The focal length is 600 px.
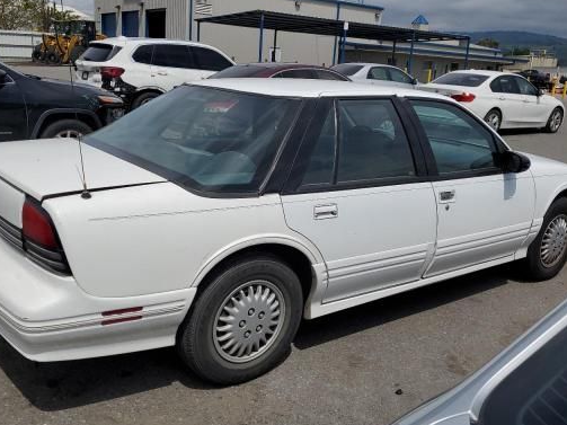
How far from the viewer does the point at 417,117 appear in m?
3.96

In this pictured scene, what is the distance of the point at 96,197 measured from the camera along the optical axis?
270 centimetres

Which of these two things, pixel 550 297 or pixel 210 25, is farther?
pixel 210 25

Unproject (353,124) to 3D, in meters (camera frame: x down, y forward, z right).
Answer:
(-0.53, 3.64, 0.42)

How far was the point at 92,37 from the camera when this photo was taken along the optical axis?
33.9 metres

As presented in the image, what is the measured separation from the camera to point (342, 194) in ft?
11.1

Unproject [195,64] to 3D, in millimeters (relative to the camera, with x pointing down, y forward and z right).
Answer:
(-2999, 12278, -1788)

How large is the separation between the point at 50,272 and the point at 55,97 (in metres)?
5.11

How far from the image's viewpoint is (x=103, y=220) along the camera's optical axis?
104 inches

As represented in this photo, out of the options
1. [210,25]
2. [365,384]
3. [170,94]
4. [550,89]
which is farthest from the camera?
[550,89]

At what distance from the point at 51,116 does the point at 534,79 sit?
42118 millimetres

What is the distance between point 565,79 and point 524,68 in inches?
706

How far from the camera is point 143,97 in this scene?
1153 cm

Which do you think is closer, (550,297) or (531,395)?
(531,395)

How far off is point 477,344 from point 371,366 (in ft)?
2.72

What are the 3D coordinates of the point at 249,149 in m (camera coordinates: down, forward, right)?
(-0.34, 3.29, -0.18)

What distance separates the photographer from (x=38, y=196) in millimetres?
2694

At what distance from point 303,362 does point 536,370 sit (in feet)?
6.62

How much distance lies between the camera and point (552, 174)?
15.5 ft

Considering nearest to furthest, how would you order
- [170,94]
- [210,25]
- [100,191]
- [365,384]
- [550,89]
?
[100,191], [365,384], [170,94], [210,25], [550,89]

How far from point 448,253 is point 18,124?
17.4 feet

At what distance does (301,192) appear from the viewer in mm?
3233

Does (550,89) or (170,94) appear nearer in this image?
(170,94)
